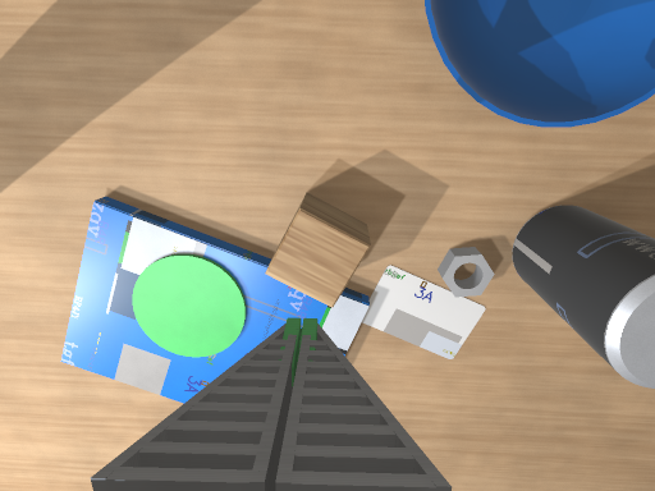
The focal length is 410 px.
[INFO] proximity winner the card at (x=421, y=312) vs the can at (x=595, y=283): the can
[INFO] the coaster at (x=189, y=304) camera range: 12.1 inches
[INFO] spatial distance the nut at (x=473, y=280) to the can at (x=595, y=283): 4.0 inches
[INFO] depth to the book at (x=119, y=333): 12.7 inches
[INFO] the block at (x=320, y=251) observed depth: 10.1 inches
[INFO] the spot at (x=448, y=246) camera range: 12.0 inches
[INFO] foreground pick, the spot at (x=105, y=62) vs the spot at (x=532, y=374): the spot at (x=105, y=62)
[INFO] estimated depth of the nut at (x=473, y=280): 12.0 inches
